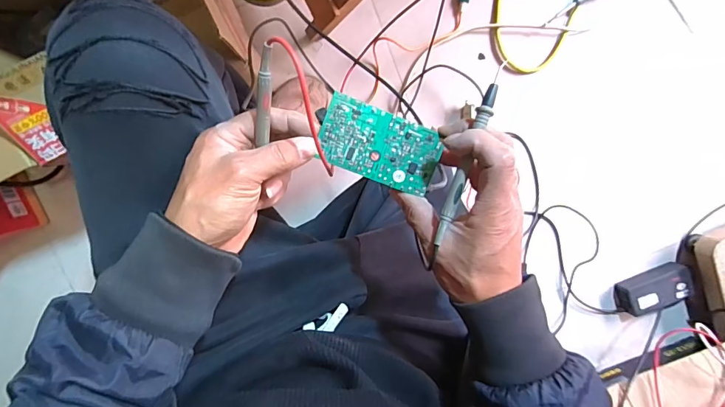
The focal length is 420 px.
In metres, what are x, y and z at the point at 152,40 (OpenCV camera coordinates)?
(-0.155, -0.120, 0.310)

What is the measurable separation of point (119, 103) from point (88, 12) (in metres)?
0.071

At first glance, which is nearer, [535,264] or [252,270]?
[252,270]

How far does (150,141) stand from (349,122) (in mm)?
154

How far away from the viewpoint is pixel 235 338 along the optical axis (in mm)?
403

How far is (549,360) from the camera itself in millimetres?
323

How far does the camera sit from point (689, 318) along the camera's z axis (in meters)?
0.949

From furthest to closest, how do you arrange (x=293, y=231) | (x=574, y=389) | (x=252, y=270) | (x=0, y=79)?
(x=0, y=79) → (x=293, y=231) → (x=252, y=270) → (x=574, y=389)

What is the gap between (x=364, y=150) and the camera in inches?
13.44

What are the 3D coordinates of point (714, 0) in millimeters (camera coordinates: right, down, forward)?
(911, -527, 1085)

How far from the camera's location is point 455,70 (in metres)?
0.821

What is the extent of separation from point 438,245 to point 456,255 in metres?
0.016

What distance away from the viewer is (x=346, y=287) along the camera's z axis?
44.3cm

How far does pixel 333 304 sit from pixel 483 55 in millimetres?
646

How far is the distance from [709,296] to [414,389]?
0.846 m

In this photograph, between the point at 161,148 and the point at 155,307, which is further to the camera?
the point at 161,148

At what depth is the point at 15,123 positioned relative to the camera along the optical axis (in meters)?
0.531

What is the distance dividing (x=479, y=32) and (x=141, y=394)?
2.725ft

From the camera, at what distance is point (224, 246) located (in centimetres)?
32.2

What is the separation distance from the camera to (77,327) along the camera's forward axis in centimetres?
27.5

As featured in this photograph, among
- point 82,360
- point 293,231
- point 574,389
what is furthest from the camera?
point 293,231

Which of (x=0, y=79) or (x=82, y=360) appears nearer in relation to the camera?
(x=82, y=360)

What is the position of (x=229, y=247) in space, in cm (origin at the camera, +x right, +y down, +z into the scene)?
(-10.4, 3.4, 32.7)
